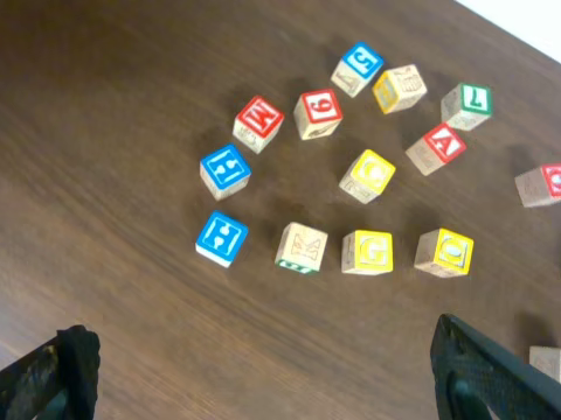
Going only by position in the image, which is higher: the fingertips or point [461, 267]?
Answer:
point [461, 267]
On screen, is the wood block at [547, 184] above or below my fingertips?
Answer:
above
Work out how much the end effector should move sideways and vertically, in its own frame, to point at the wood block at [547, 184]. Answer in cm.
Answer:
26.4 centimetres to the right and 5.5 centimetres down
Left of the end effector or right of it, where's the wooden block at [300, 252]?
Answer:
right
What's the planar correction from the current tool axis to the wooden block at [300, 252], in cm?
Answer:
3.7 centimetres to the right and 8.3 centimetres down
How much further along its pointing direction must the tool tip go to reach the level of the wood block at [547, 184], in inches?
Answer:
~9.5 inches
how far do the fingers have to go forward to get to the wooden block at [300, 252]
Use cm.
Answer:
~17.4 centimetres
